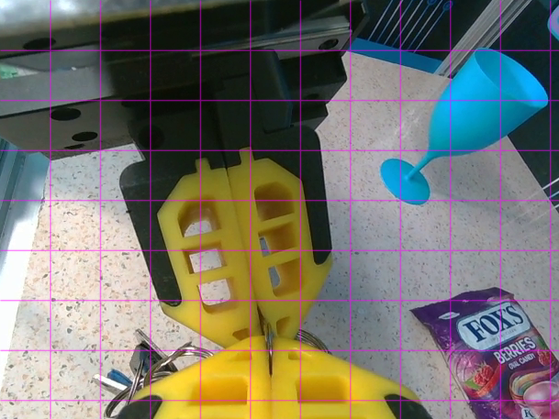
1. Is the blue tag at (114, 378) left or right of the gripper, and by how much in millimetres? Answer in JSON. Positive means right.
{"right_mm": -106}
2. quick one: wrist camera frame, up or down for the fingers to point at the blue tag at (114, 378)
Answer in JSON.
{"value": "down"}
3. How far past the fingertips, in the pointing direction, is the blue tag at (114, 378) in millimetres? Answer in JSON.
{"value_mm": 103}
